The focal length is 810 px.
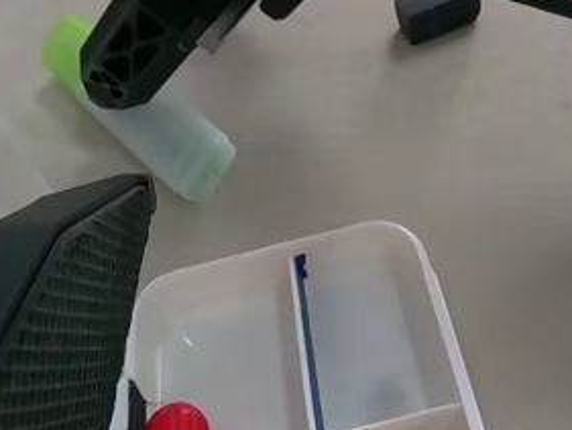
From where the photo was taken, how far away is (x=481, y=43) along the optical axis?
0.988ft

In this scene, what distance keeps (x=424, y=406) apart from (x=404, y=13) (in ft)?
0.514

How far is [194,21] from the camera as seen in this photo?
0.780 ft

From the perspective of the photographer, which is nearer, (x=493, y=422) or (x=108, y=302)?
(x=108, y=302)

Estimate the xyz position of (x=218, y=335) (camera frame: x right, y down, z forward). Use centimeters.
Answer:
(-1.9, 3.5, 24.0)

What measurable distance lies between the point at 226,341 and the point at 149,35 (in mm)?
93

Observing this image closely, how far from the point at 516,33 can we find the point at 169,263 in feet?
0.512

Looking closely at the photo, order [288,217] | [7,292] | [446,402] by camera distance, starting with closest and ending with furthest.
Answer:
[7,292] → [446,402] → [288,217]

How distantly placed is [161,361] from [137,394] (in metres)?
0.014

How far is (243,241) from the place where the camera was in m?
0.265

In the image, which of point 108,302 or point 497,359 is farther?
point 497,359

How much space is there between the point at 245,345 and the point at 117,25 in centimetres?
10.2

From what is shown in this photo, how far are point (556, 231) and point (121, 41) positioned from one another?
144 mm

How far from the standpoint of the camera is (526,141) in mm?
264

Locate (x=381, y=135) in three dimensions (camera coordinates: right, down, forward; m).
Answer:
(0.034, -0.028, 0.282)

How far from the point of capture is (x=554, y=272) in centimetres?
23.0

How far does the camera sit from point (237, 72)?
0.321 m

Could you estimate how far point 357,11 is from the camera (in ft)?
1.084

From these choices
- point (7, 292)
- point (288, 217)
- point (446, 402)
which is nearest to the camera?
point (7, 292)

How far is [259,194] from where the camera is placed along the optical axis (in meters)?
0.276

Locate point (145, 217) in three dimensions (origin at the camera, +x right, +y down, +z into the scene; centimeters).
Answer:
(-1.8, 0.0, 10.4)

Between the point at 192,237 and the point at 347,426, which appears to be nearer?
the point at 347,426

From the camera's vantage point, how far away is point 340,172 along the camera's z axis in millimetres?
275
